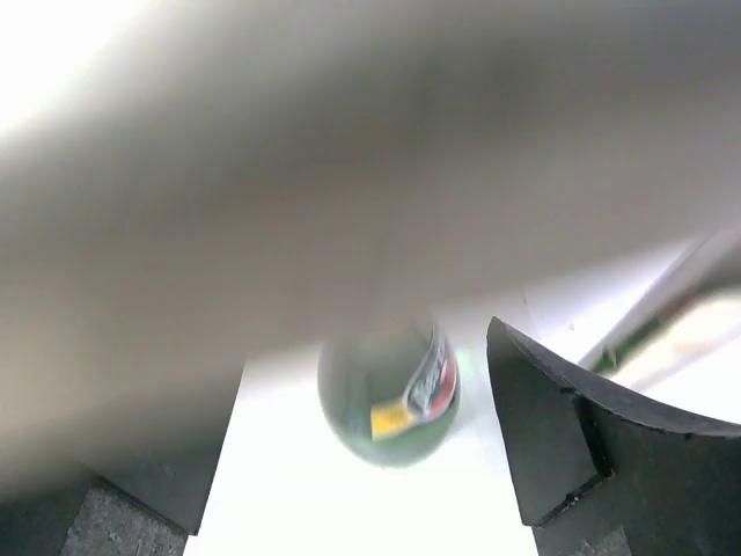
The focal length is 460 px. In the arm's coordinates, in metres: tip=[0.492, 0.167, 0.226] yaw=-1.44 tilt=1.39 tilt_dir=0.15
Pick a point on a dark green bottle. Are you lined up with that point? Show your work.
Dark green bottle: pixel (389, 382)
Going straight down, the gripper lands at: (394, 422)
Error right in the image ~ 0.007 m
Error up in the image ~ -0.011 m (measured parallel to the ground, though from here the point appears above the landing spot)
Image right, in the arm's axes = (cos(yaw), sin(yaw)) = (cos(-1.44), sin(-1.44)) = (0.130, -0.991)
Image up, in the arm's axes = (-sin(yaw), cos(yaw)) = (0.991, 0.130)
Move = error right * image right + error up * image up = 0.007 * (0.130, -0.991) + (-0.011) * (0.991, 0.130) = (-0.010, -0.008) m
New position = tip + move = (0.492, 0.167) + (-0.010, -0.008) = (0.482, 0.159) m
Length of the move = sqrt((-0.010)**2 + (-0.008)**2) = 0.013 m
Lined up (within 0.02 m)? 0.013 < 0.02, so yes
